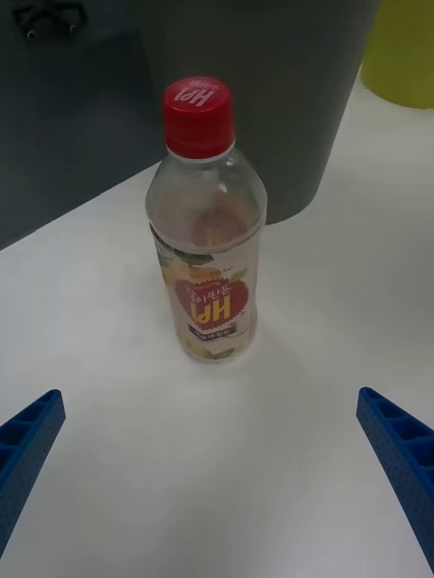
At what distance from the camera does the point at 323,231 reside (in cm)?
40.3

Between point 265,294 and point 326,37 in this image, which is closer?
point 326,37

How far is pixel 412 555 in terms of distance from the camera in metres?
0.250

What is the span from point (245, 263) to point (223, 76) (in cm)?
14.0

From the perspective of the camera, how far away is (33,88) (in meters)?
2.040

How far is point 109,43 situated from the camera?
7.463 ft

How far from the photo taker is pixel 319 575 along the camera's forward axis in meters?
0.247

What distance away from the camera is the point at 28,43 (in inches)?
91.38

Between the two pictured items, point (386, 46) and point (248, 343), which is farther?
point (386, 46)

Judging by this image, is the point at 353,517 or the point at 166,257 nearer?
the point at 166,257

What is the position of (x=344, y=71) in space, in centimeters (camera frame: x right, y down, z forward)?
(9.5, -16.2, 29.6)

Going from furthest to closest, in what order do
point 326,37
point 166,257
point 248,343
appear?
point 248,343, point 326,37, point 166,257

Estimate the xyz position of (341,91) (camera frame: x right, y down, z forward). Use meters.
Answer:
(0.098, -0.156, 0.314)

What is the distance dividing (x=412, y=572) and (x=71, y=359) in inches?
11.25

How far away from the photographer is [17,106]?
1.943 meters

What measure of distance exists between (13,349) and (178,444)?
0.563 feet

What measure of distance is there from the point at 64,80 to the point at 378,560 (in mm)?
2394

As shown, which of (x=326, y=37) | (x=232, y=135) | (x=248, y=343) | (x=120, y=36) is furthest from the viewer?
(x=120, y=36)

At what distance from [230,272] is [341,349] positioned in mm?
151

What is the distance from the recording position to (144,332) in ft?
1.153

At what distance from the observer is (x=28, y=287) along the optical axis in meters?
0.385

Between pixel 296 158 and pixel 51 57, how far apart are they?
2429 millimetres

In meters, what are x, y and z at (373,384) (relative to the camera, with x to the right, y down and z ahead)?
(0.122, 0.075, 0.312)
